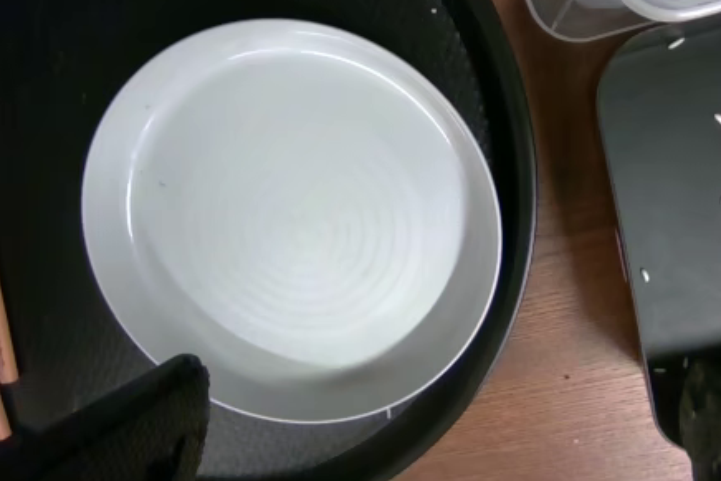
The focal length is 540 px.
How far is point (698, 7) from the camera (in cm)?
13.5
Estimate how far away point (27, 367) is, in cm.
28.0
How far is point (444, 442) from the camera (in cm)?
28.9
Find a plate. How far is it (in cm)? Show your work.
Pixel: (293, 223)
Opposite edges: (113, 101), (471, 339)
Size in the image = sqrt((471 - 113)**2 + (339 - 101)**2) = 430 px
True size ~ 18.5 cm
Depth = focal length * true size / size in the image = 540 * 18.5 / 430 = 23.2 cm
